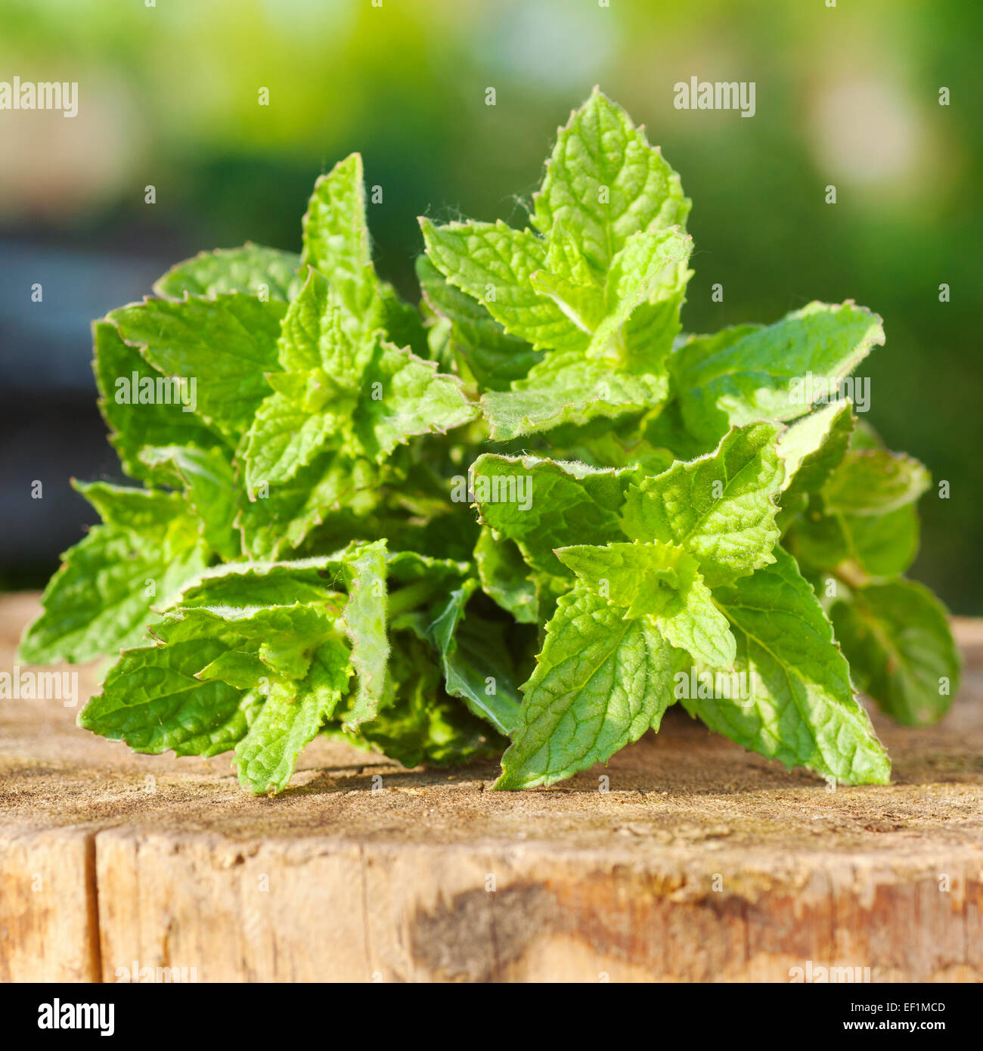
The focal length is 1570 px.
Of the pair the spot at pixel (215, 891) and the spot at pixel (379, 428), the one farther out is the spot at pixel (379, 428).
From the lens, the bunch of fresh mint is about twenty-six centimetres away.
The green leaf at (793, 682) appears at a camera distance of twenty-seven centimetres.
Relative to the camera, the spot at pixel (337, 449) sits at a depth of twenty-nine centimetres.
